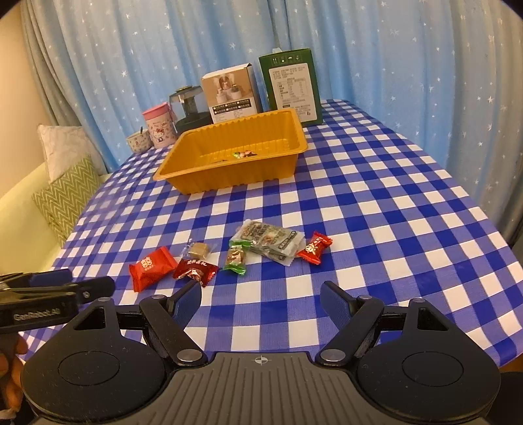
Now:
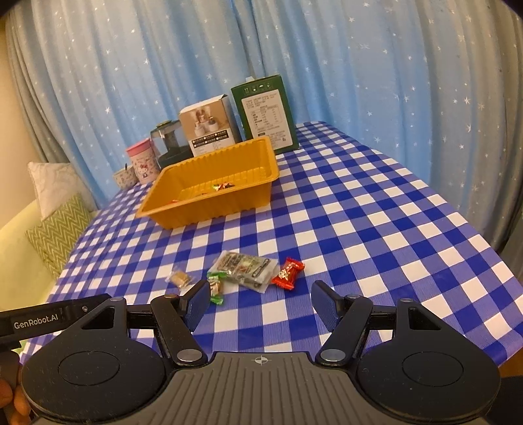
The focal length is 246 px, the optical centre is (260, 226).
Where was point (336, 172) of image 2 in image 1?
[361, 151]
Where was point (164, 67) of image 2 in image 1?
[187, 33]
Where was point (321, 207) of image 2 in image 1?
[346, 184]
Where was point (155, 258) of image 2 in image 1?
[171, 224]
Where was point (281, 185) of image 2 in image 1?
[305, 158]
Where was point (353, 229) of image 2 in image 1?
[379, 210]
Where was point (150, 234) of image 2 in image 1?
[165, 199]
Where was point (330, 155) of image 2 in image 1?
[355, 134]
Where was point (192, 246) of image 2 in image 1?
[211, 213]
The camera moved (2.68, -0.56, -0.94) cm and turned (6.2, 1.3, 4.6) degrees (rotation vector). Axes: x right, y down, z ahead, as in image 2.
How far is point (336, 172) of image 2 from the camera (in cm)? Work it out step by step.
Match in image 1: (361, 151)
Lens distortion: too large to triangulate
Depth by eye ≈ 46.4 cm
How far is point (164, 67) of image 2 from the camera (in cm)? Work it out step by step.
Match in image 1: (187, 33)
Lens distortion: too large to triangulate
Depth by eye ≈ 78.4 cm
